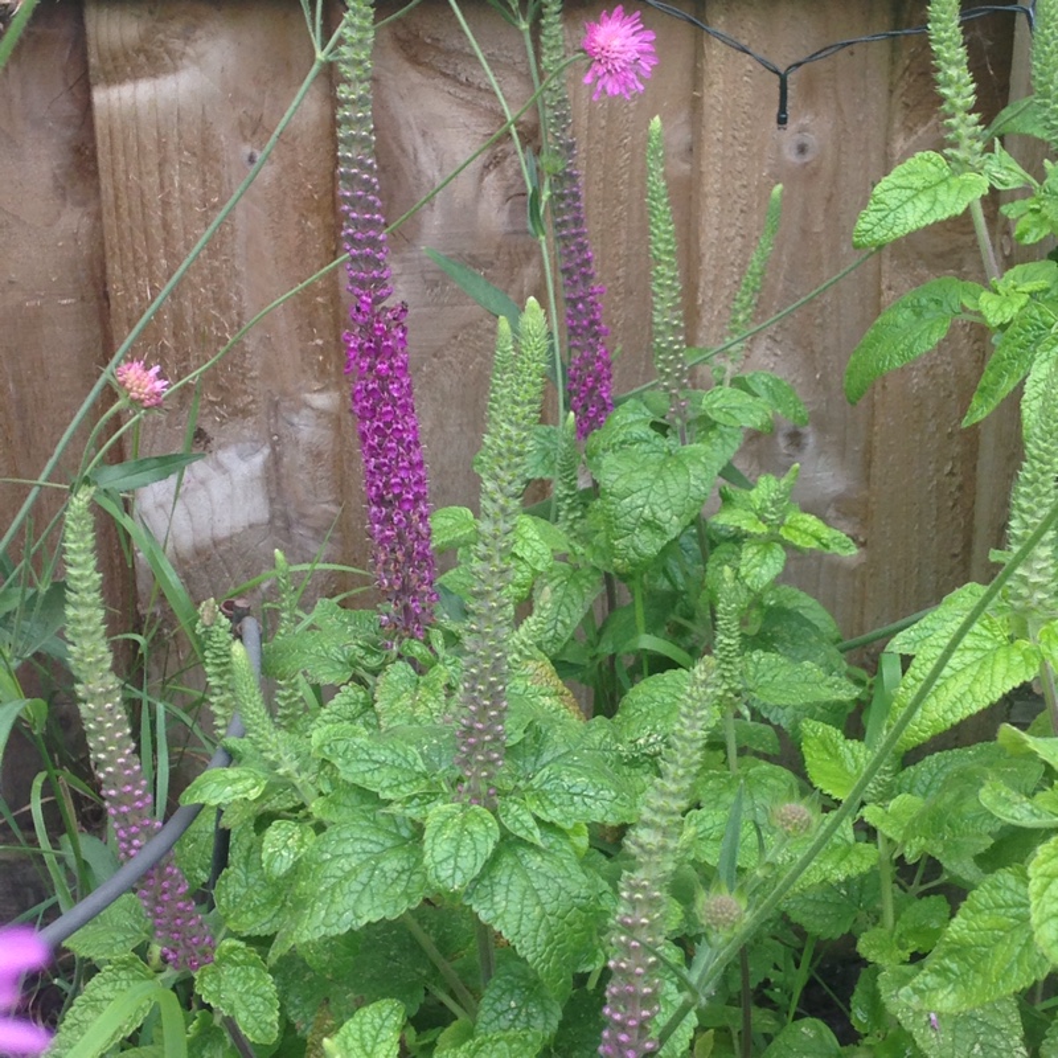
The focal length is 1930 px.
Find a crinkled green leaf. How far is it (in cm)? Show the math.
Pixel: (538, 906)
Edges: (500, 843), (577, 967)
Size in the image = sqrt((577 - 500)**2 + (967 - 843)**2) = 146 px
True size ~ 6.0 cm
Distance = focal length * true size / size in the image = 1930 * 6.0 / 146 = 79.3 cm
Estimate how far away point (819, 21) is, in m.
1.215
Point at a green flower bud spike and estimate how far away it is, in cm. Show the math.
Pixel: (665, 282)
Edges: (652, 121), (676, 425)
Size in the image = sqrt((676 - 652)**2 + (425 - 121)**2) = 305 px
True size ~ 16.8 cm
Distance = focal length * true size / size in the image = 1930 * 16.8 / 305 = 106.3 cm
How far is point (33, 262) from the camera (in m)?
1.196
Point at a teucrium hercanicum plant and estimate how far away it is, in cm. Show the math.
Pixel: (496, 553)
Edges: (472, 803), (532, 299)
Size in the image = sqrt((532 - 472)**2 + (803 - 299)**2) = 508 px
True size ~ 19.2 cm
Distance = focal length * true size / size in the image = 1930 * 19.2 / 508 = 72.9 cm
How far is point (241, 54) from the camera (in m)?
1.176
